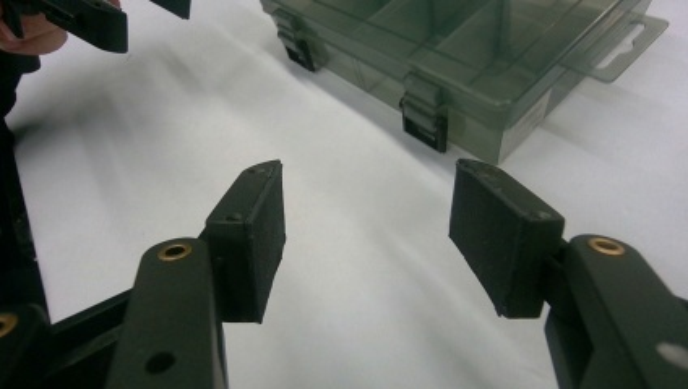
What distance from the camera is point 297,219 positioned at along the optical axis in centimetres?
19.1

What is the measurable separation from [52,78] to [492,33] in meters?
0.43

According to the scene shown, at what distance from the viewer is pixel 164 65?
1.037ft

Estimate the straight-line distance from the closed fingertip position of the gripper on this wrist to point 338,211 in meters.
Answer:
0.07

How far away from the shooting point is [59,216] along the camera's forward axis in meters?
0.25

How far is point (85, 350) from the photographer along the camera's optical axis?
62mm

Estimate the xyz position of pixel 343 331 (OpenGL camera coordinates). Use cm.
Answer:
(0.0, -6.0, -15.5)

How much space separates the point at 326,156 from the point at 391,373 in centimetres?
11.9

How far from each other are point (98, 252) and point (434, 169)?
0.695 feet

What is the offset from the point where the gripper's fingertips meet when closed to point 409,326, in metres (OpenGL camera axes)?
(0.019, -0.049, -0.035)

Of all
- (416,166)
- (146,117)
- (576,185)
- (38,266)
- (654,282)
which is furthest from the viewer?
(146,117)

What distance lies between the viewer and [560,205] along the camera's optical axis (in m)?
0.16

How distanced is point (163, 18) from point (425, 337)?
401 millimetres

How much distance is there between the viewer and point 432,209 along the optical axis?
0.564 ft

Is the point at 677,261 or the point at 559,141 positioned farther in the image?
the point at 559,141

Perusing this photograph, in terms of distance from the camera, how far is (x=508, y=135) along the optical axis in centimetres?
15.5

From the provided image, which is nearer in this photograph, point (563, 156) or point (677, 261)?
point (677, 261)

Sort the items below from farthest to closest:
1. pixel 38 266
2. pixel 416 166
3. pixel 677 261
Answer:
pixel 38 266, pixel 416 166, pixel 677 261

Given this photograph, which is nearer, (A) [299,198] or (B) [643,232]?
(B) [643,232]

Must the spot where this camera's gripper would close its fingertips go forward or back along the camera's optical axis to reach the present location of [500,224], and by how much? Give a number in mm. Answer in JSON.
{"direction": "back", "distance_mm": 30}

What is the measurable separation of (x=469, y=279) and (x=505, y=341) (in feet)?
0.09

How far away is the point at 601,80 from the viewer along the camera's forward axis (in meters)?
0.14

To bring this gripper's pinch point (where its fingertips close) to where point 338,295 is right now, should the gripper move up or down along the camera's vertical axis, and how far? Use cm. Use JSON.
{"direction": "down", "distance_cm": 4.1}

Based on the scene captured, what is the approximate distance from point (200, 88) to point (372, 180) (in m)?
0.18

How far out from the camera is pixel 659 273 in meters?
0.13

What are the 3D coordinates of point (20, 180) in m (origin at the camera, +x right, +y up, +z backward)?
(-0.270, 0.011, -0.293)

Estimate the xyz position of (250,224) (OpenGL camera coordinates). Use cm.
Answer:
(-1.9, -0.6, -7.2)
